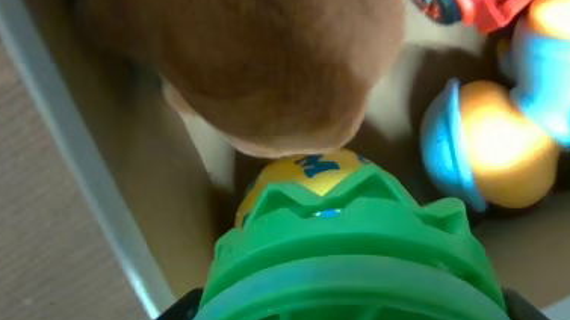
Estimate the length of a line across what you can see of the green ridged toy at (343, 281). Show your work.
Real size ≈ 4.5 cm
Opposite edges: (207, 281), (496, 281)
Apparent size = 496 - 207 = 289 px
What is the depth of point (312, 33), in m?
0.151
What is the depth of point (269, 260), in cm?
7.1
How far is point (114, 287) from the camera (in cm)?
22.4
